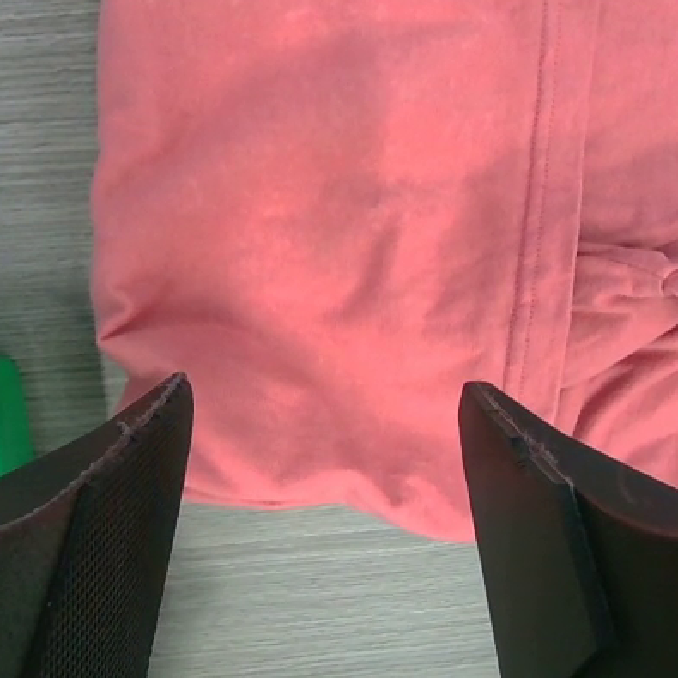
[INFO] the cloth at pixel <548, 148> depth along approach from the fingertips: 129 mm
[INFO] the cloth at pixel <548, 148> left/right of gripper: right
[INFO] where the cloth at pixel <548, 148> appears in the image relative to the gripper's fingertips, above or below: above
